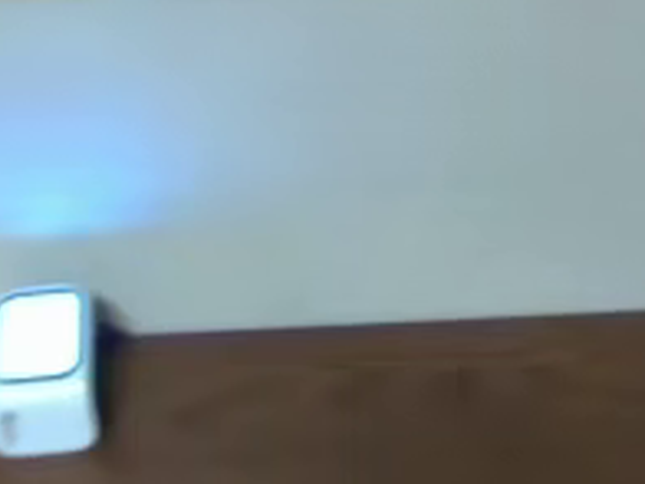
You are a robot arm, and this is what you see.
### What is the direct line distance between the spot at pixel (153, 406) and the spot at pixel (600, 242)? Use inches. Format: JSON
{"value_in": 15.9}

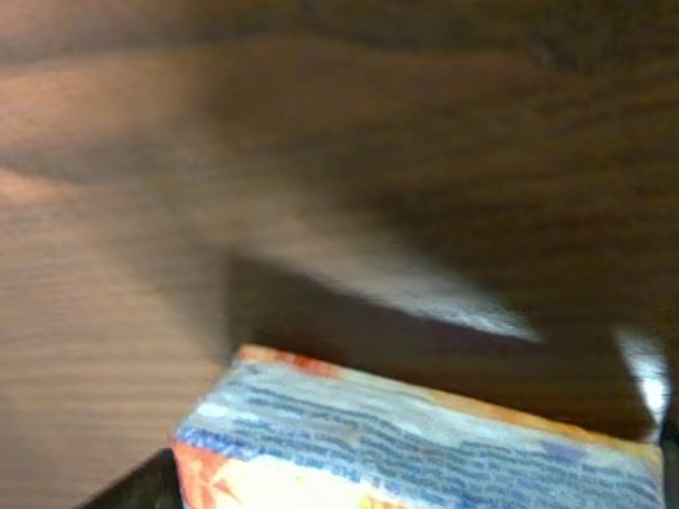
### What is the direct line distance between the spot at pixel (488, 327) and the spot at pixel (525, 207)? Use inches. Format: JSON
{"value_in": 0.8}

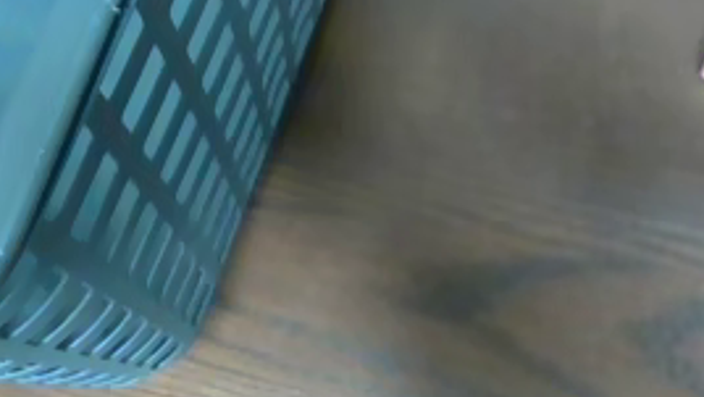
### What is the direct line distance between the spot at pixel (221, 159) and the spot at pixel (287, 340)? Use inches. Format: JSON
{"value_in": 4.7}

